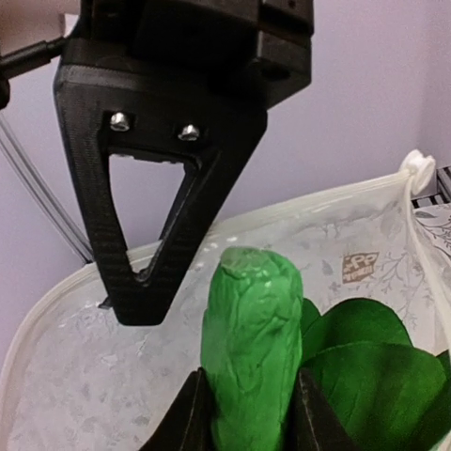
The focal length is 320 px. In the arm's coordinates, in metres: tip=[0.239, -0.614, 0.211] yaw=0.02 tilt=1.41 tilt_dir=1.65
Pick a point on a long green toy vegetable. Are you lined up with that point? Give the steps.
Long green toy vegetable: pixel (251, 329)
Going straight down, the gripper lands at: (249, 383)
Offset right in the picture ≈ 0.012 m
Offset up in the picture ≈ -0.002 m
Picture right, in the arm's axes = (cos(yaw), sin(yaw)) = (cos(0.02), sin(0.02)) = (1.000, 0.020)
Picture up, in the arm's axes = (-sin(yaw), cos(yaw)) = (-0.020, 1.000)
Move = offset right · picture right + offset up · picture up = 0.012 · (1.000, 0.020) + (-0.002) · (-0.020, 1.000) = (0.012, -0.002) m
Target = tip + move = (0.239, -0.614) + (0.012, -0.002) = (0.251, -0.616) m
Distance to move = √(0.012² + (-0.002)²) = 0.012 m
Lined up (within 0.02 m)? 0.012 < 0.02, so yes
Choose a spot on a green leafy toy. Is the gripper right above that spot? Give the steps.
Green leafy toy: pixel (378, 371)
Going straight down, the gripper lands at: (249, 383)
Offset right in the picture ≈ 0.042 m
Offset up in the picture ≈ 0.008 m
Picture right, in the arm's axes = (cos(yaw), sin(yaw)) = (cos(0.02), sin(0.02)) = (1.000, 0.020)
Picture up, in the arm's axes = (-sin(yaw), cos(yaw)) = (-0.020, 1.000)
Move = offset right · picture right + offset up · picture up = 0.042 · (1.000, 0.020) + 0.008 · (-0.020, 1.000) = (0.042, 0.009) m
Target = tip + move = (0.239, -0.614) + (0.042, 0.009) = (0.281, -0.605) m
Distance to move = √(0.042² + 0.009²) = 0.043 m
Lined up (within 0.02 m)? 0.043 ≥ 0.02, so no
